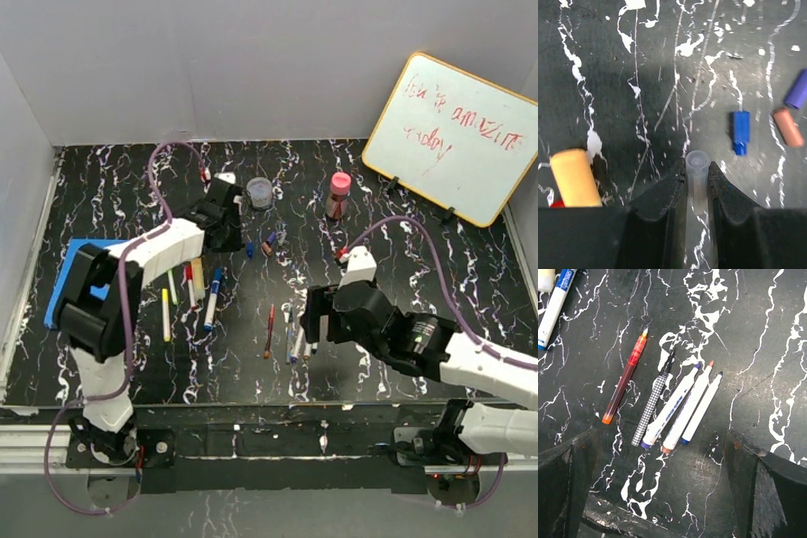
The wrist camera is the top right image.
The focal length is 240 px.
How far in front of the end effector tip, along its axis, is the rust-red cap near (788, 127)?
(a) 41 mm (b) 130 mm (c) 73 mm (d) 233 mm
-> a
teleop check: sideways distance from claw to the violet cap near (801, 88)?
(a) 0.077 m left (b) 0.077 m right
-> b
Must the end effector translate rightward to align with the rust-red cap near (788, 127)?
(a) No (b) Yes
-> b
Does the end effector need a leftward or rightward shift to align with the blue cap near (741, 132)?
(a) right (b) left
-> a
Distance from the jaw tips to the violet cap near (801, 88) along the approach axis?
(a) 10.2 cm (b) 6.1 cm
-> b
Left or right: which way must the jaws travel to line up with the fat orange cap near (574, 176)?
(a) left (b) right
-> a
